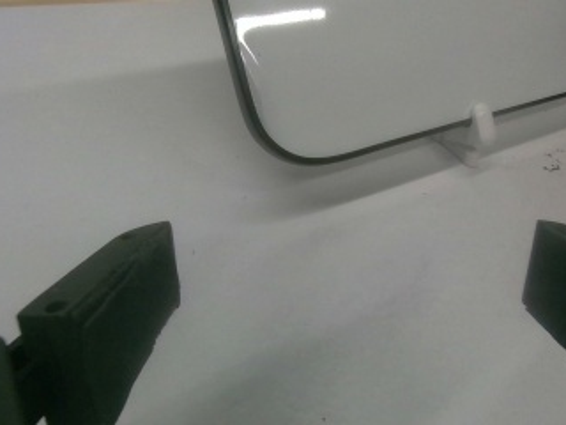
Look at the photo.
(1) How far does pixel (179, 385) lie from the point of view of this shot (inches)?
Solution: 5.5
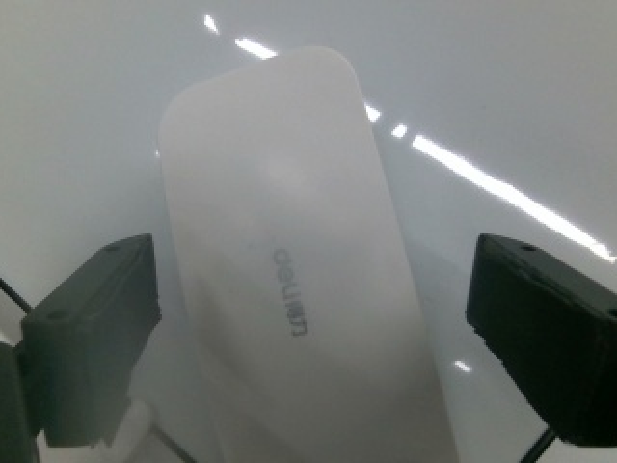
(2) How far does pixel (297, 29) lie from the point of view of this shot (inches)?
Solution: 5.7
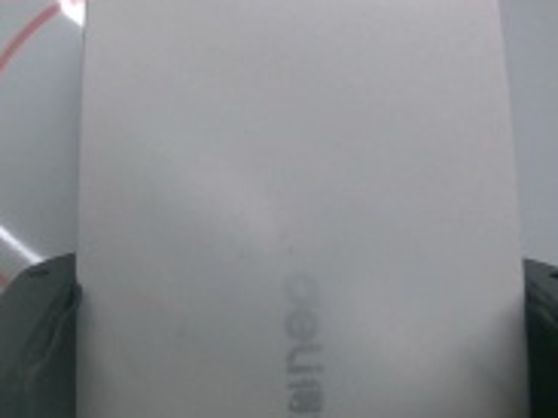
(3) How far does pixel (297, 38) lie from the point of view of this shot (inches)?
Solution: 3.6
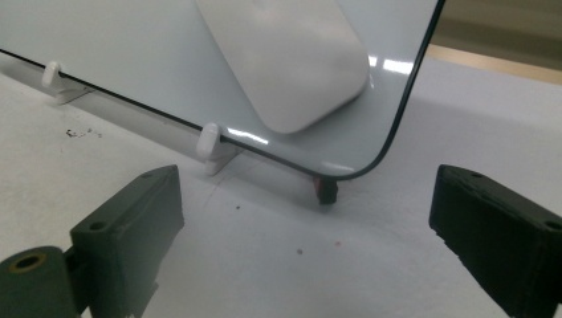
(4) How far does pixel (33, 70) lie from the point of view of this shot (inches)?
Solution: 11.6
